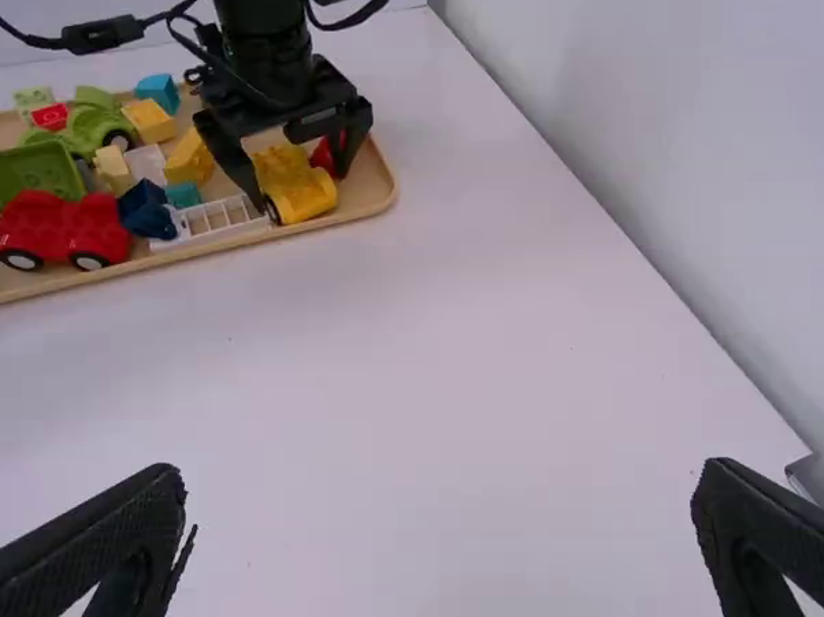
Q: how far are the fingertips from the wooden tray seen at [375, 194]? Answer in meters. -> around 0.431 m
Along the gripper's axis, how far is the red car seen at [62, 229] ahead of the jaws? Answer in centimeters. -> around 32.3 cm
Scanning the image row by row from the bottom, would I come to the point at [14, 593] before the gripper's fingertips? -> yep
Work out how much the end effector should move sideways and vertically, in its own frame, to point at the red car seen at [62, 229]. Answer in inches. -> left 11.6 in / down 2.4 in
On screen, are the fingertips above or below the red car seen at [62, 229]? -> below
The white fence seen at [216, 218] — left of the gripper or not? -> yep
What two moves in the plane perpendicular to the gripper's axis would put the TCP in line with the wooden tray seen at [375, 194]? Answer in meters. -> left 0.062 m / down 0.062 m
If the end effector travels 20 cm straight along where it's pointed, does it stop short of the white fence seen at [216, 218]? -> yep
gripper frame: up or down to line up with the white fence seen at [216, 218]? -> down
